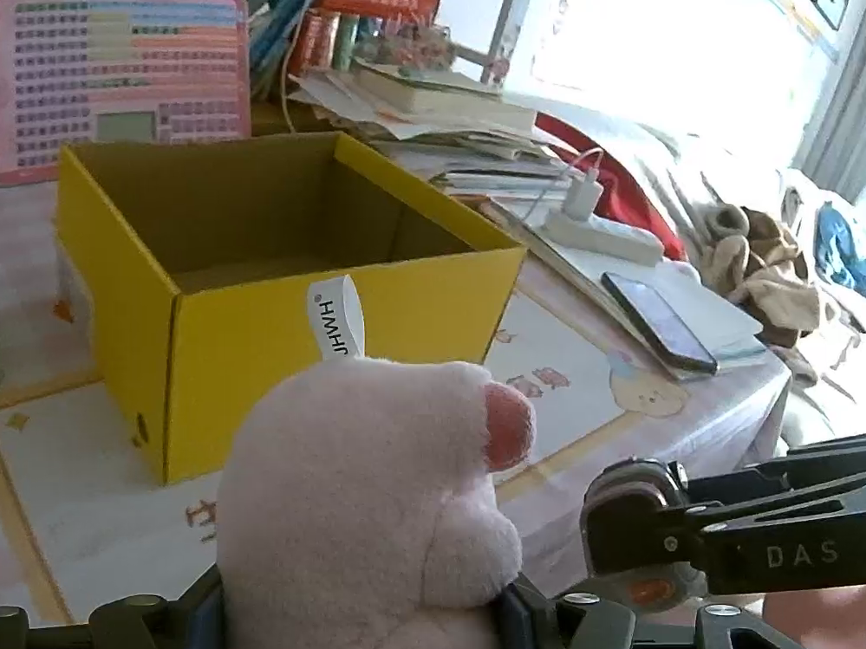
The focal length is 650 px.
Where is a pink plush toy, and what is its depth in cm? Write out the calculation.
Pixel: (361, 529)
Edge pixels: (217, 546), (520, 561)
Size in pixels = √((520 - 217)² + (561 - 546)²) = 303 px
Real size ≈ 6.0 cm
Depth = focal length × real size / size in pixels = 650 × 6.0 / 303 = 12.9 cm
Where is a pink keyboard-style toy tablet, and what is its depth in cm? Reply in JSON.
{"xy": [111, 64], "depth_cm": 59.8}
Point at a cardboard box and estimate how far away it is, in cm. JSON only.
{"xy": [198, 248], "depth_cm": 49.4}
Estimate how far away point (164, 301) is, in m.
0.270
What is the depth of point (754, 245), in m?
1.630
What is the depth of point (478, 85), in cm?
83.5
